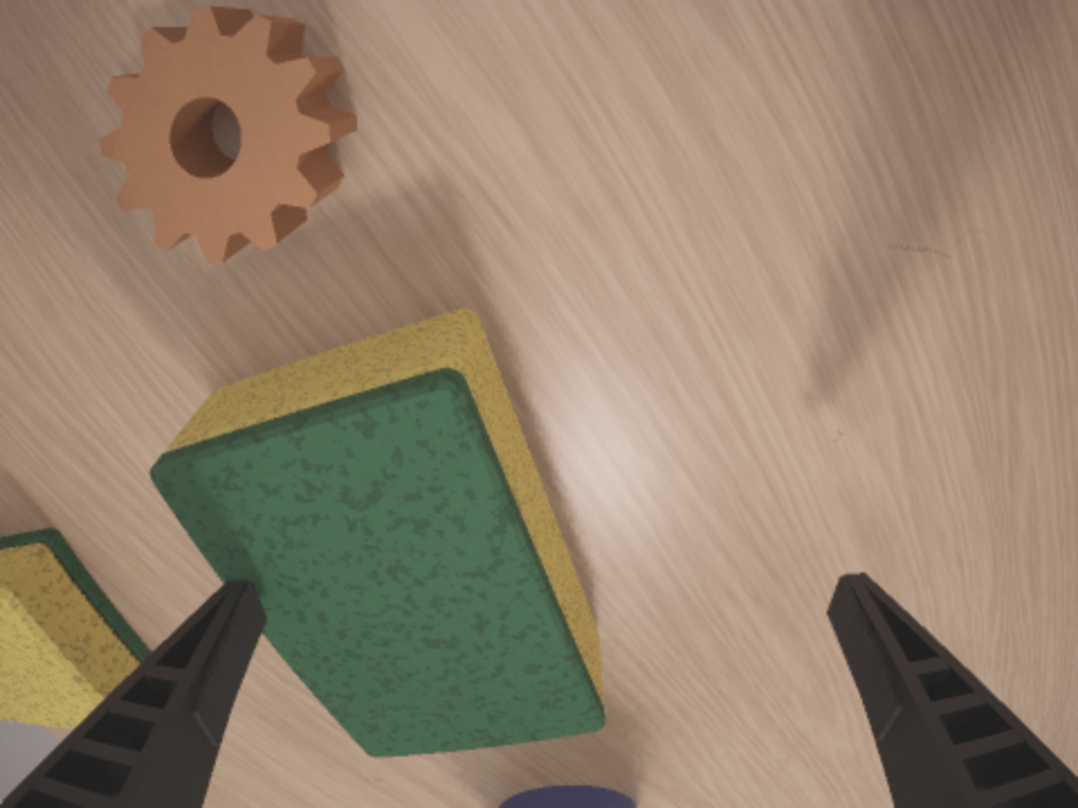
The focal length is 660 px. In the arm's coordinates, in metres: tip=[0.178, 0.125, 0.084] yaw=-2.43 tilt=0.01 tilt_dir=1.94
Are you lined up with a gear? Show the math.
Gear: pixel (187, 144)
Going straight down, the gripper lands at: (546, 594)
Error right in the picture ≈ -0.058 m
Error up in the picture ≈ 0.077 m
Picture right, in the arm's axes = (cos(yaw), sin(yaw)) = (cos(-2.43), sin(-2.43)) = (-0.757, -0.653)
Picture up, in the arm's axes = (-sin(yaw), cos(yaw)) = (0.653, -0.757)
Move = error right × picture right + error up × picture up = -0.058 × (-0.757, -0.653) + 0.077 × (0.653, -0.757) = (0.094, -0.020) m
Target = tip + move = (0.178, 0.125) + (0.094, -0.020) = (0.272, 0.105) m
Distance to move = √(0.094² + (-0.020)²) = 0.096 m
Lined up (within 0.02 m)? 0.096 ≥ 0.02, so no
